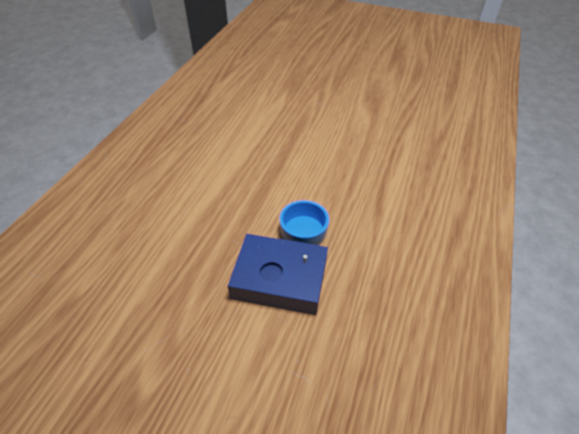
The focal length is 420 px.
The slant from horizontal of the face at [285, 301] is 89 degrees.
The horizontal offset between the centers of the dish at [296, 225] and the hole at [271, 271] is 0.099 meters.
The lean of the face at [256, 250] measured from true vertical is 90 degrees.
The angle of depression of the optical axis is 48 degrees.
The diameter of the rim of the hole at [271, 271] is 0.030 meters.
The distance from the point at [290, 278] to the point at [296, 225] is 0.114 meters.
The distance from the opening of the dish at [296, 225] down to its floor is 0.027 meters.
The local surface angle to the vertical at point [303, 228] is 90 degrees.
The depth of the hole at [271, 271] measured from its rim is 0.008 meters.
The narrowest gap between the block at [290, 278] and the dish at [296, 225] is 0.009 meters.
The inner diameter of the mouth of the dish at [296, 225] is 0.060 meters.
